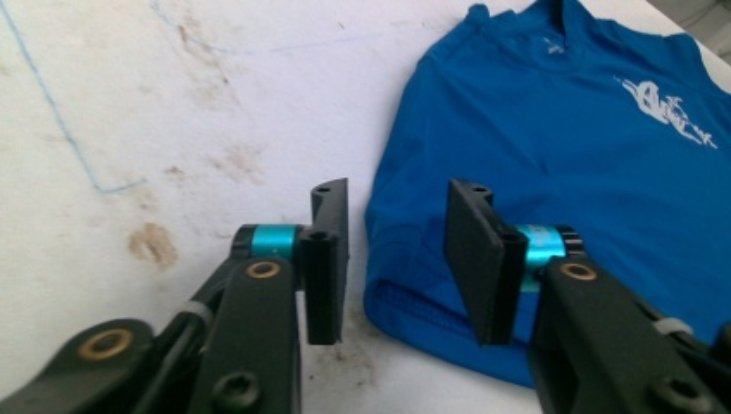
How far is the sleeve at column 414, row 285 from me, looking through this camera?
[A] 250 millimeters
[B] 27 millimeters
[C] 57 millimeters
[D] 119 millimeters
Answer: [D]
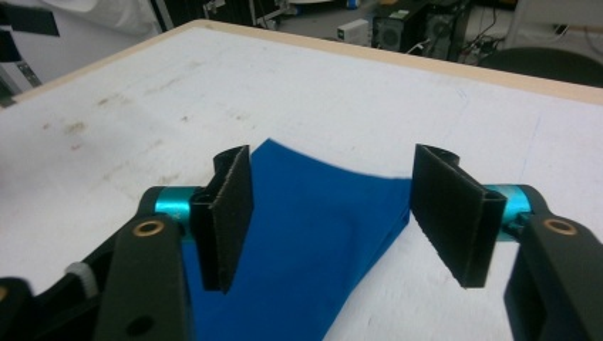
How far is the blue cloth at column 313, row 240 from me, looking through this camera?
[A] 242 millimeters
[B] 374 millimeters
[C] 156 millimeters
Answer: [A]
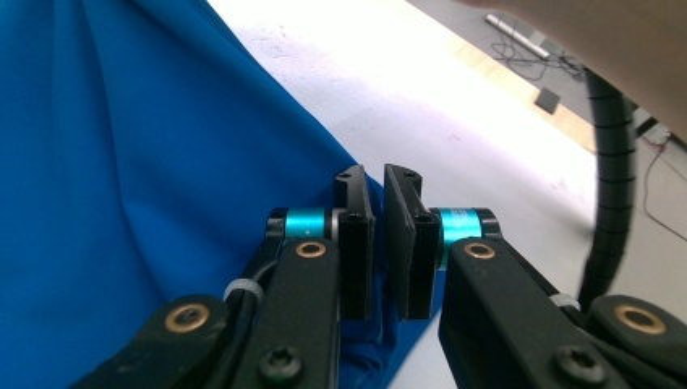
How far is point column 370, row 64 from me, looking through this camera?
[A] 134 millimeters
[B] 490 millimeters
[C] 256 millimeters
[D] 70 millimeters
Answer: [C]
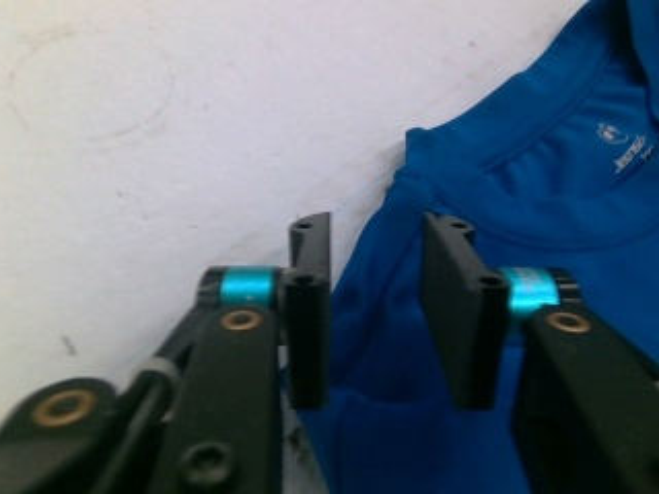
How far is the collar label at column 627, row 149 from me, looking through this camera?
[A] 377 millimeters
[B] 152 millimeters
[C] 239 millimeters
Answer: [B]
